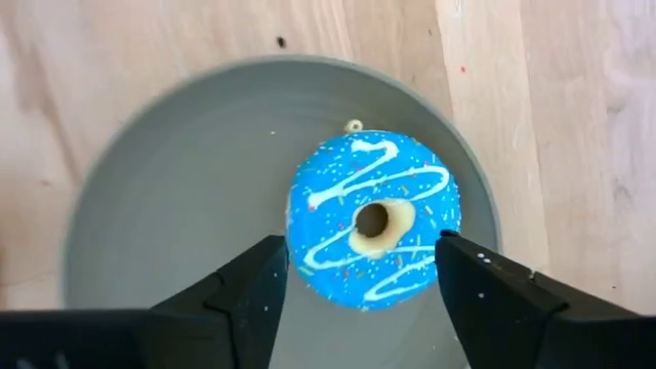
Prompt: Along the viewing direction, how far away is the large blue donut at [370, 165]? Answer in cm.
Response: about 13.9 cm

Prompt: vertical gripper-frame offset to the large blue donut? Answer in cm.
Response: 1.5 cm up

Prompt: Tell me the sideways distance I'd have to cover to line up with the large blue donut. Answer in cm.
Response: 0.7 cm right

